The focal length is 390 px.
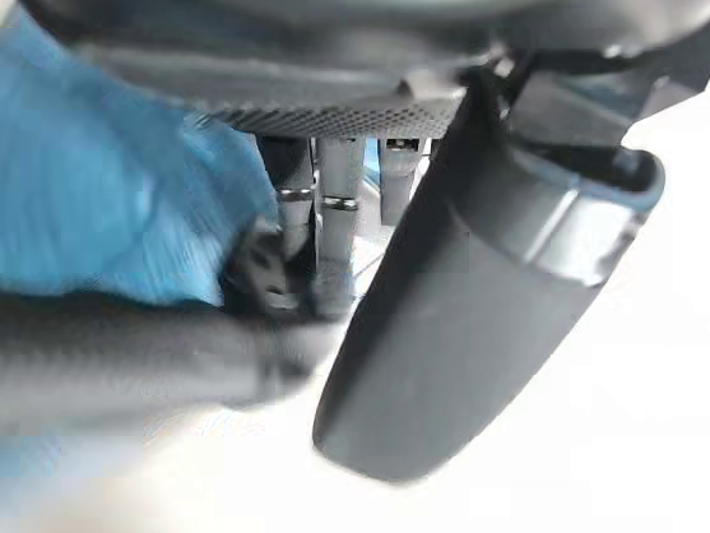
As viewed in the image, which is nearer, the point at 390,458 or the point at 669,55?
the point at 669,55

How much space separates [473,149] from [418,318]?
26 millimetres

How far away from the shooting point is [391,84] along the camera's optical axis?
0.179 ft

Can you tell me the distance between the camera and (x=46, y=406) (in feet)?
0.348

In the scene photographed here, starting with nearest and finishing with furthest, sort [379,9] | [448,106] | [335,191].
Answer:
1. [379,9]
2. [448,106]
3. [335,191]

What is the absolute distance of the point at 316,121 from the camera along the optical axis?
7.8 cm

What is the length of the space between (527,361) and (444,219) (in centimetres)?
2.7

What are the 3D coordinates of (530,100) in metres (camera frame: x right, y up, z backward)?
(0.022, 0.021, -0.047)

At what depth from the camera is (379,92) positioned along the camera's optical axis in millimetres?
57

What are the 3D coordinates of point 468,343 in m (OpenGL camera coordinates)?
(0.018, -0.012, -0.061)

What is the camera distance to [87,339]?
11.4 centimetres

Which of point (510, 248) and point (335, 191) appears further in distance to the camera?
point (335, 191)

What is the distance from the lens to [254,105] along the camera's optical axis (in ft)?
0.213

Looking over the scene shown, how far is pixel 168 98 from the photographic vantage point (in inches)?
2.48

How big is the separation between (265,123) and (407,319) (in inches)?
2.04

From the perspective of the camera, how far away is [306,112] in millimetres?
73

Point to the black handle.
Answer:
[92, 362]
